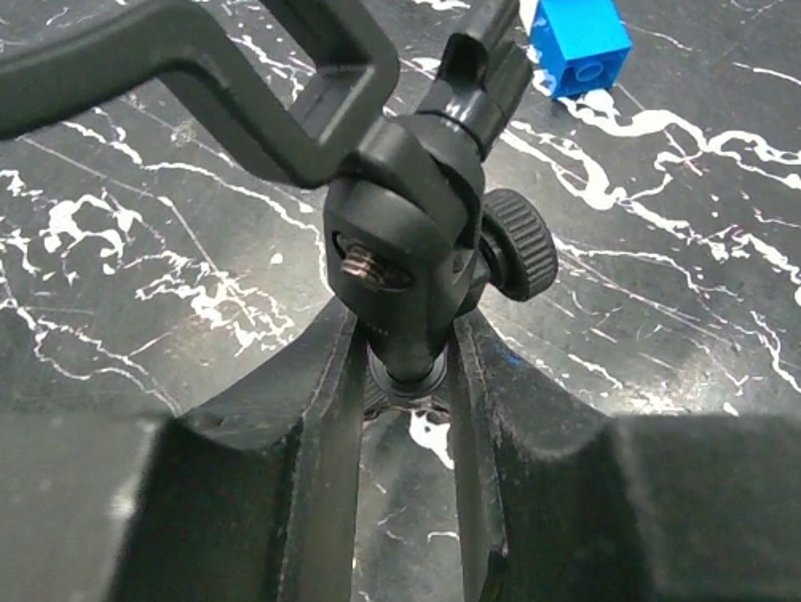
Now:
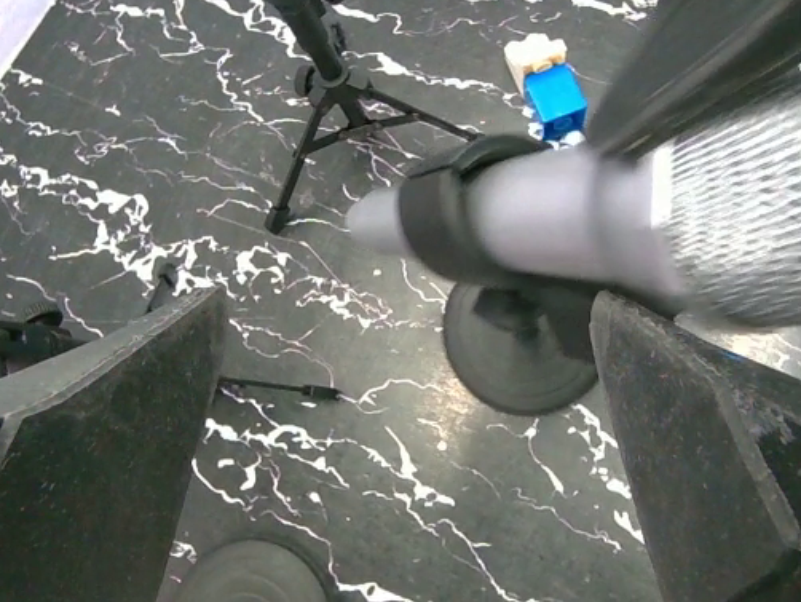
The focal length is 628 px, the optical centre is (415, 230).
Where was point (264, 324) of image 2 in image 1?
[75, 322]
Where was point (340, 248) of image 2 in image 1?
[223, 214]
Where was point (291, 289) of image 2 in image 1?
[131, 270]
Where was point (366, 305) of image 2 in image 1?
[251, 309]
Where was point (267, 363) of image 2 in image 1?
[68, 388]
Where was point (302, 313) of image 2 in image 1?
[143, 311]
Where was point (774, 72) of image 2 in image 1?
moved
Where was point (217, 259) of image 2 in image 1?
[19, 208]
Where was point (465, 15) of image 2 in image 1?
out of view
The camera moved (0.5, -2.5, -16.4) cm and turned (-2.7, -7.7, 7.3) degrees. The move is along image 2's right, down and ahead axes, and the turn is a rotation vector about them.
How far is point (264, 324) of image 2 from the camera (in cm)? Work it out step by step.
Match in image 1: (75, 322)
Lens distortion: small
With the camera's turn undone = (75, 322) rotated by (2.7, 7.7, -7.3) degrees = (190, 322)
Shift in x = 190 - 264 = -74 px
Pixels from centre = 190 - 415 = -225 px
Depth = (focal length * move right - pixels from centre * move ahead) / shift = (628 * 0.5 - (-225) * (-16.4)) / (-74) = (314 - 3690) / (-74) = -3376 / (-74) = 45.6 cm
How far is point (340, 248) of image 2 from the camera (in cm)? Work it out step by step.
Match in image 1: (223, 214)
Lens distortion: small
With the camera's turn undone = (223, 214) rotated by (2.7, 7.7, -7.3) degrees = (309, 204)
Shift in y = 204 - 248 = -44 px
Pixels from centre = 204 - 230 = -26 px
Depth = (focal length * move down - pixels from centre * move ahead) / shift = (628 * (-2.5) - (-26) * (-16.4)) / (-44) = (-1570 - 426.4) / (-44) = -1996.4 / (-44) = 45.4 cm
